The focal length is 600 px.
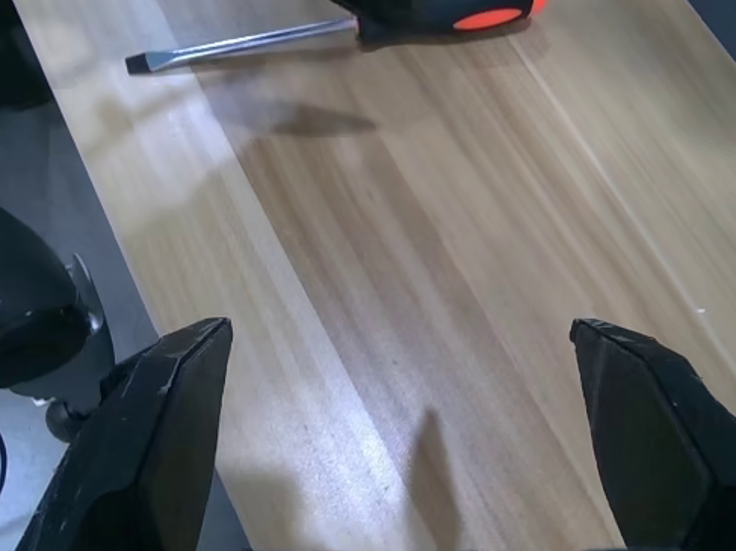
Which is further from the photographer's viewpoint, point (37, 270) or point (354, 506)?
point (37, 270)

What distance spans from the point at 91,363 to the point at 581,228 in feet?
1.473

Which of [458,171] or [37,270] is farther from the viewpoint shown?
[37,270]

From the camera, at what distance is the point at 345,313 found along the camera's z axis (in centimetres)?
21.5

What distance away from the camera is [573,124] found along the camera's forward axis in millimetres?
262

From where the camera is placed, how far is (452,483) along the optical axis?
0.646 feet

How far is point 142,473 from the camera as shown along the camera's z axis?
7.6 centimetres

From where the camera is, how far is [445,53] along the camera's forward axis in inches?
10.59

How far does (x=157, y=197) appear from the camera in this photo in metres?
0.223

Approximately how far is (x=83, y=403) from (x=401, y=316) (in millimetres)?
567

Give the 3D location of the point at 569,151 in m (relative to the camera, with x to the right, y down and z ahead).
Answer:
(0.085, -0.052, 0.256)

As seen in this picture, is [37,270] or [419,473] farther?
[37,270]

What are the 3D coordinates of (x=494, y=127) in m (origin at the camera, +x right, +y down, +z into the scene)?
(0.053, -0.062, 0.256)

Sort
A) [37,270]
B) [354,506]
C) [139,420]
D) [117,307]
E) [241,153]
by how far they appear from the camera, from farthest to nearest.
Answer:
[117,307], [37,270], [241,153], [354,506], [139,420]

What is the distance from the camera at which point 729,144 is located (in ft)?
0.881

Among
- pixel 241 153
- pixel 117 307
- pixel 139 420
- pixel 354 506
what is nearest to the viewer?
pixel 139 420

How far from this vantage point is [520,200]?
244 mm

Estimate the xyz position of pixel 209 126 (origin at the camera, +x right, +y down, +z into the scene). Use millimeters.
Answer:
(-63, -59, 238)

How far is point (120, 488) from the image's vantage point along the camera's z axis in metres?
0.074

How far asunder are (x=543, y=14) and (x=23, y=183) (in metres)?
0.794

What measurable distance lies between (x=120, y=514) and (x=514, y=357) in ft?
0.544

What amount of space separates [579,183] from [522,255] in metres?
0.044

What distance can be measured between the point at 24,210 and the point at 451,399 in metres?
0.810
